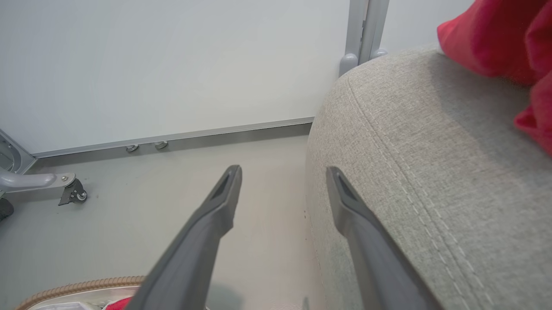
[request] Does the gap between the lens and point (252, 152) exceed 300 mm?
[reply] Yes
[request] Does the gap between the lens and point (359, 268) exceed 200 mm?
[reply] No
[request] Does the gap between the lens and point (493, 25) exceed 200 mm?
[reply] No
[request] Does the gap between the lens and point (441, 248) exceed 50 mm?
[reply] Yes
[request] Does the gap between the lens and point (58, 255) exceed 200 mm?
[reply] Yes
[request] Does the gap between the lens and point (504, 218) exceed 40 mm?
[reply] Yes
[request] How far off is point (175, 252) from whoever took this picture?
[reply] Roughly 62 mm
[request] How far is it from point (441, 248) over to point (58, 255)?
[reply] Roughly 711 mm
